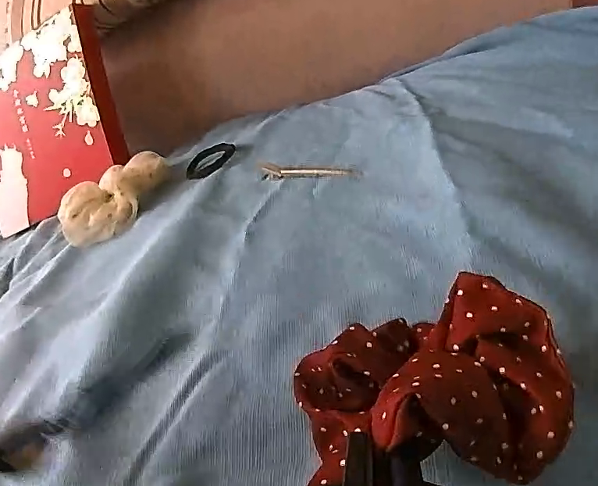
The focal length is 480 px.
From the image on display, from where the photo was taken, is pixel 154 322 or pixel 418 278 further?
pixel 154 322

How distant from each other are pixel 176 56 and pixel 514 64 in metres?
0.385

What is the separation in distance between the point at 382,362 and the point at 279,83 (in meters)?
0.476

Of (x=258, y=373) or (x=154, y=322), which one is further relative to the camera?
(x=154, y=322)

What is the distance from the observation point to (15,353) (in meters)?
0.337

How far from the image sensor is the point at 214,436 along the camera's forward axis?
0.209 meters

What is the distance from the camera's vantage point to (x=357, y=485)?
0.087 m

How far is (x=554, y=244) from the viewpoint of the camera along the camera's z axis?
0.652 feet

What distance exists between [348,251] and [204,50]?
0.390 m

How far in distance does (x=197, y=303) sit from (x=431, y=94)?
268 mm

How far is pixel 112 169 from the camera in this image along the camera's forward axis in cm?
47.3

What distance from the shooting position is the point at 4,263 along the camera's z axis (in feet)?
1.742

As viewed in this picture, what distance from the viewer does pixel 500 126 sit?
31.0cm

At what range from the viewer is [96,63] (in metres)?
0.500

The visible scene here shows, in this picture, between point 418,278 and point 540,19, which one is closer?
point 418,278

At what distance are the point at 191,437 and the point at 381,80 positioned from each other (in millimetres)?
410

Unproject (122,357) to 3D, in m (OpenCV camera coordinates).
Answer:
(-0.110, 0.066, 0.275)

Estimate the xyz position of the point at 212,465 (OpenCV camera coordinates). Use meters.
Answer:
(-0.041, 0.097, 0.196)

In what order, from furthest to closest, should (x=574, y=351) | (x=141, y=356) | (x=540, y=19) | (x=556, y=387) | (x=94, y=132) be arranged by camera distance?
(x=94, y=132) → (x=540, y=19) → (x=141, y=356) → (x=574, y=351) → (x=556, y=387)

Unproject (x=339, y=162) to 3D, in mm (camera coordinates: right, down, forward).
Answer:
(30, -61, 358)

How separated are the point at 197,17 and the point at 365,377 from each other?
0.528 metres

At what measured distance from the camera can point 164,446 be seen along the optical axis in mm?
215

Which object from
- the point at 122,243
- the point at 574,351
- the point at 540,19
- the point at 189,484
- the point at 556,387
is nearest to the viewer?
the point at 556,387
